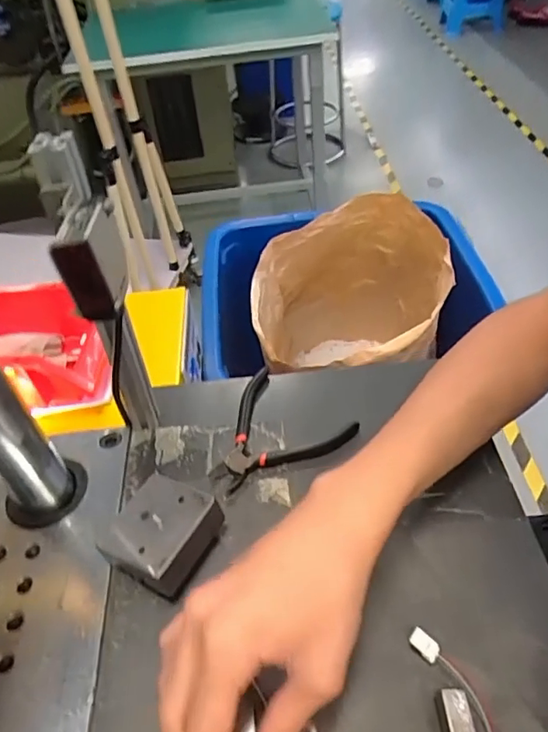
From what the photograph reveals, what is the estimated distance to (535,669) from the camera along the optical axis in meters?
0.32

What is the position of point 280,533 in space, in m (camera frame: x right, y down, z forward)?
(0.003, 0.086, 0.278)

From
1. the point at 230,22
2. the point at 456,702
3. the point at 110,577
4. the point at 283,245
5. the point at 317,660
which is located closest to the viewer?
the point at 317,660

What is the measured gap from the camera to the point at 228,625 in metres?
0.25

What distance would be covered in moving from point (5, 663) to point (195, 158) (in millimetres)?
2471

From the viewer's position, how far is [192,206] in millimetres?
2406

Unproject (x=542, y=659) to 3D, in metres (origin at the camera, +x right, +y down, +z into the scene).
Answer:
(0.162, 0.177, 0.325)

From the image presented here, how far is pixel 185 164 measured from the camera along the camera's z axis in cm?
253.2

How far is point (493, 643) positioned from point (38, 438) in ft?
1.10

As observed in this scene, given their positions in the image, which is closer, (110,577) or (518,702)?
(518,702)

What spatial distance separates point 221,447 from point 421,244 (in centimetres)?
63.1

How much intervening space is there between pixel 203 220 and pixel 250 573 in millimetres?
2361

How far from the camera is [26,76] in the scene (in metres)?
2.12

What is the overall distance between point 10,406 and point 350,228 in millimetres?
746

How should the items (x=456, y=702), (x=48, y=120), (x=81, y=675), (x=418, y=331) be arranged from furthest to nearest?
(x=48, y=120) → (x=418, y=331) → (x=81, y=675) → (x=456, y=702)

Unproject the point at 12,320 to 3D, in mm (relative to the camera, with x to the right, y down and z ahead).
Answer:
(-297, -52, 610)

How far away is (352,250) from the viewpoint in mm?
1024

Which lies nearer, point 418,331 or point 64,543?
point 64,543

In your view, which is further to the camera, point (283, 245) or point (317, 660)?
point (283, 245)

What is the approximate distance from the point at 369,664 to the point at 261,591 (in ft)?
0.40

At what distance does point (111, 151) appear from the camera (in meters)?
1.37

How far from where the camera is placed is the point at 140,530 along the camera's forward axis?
0.36 m

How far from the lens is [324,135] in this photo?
270.8 centimetres
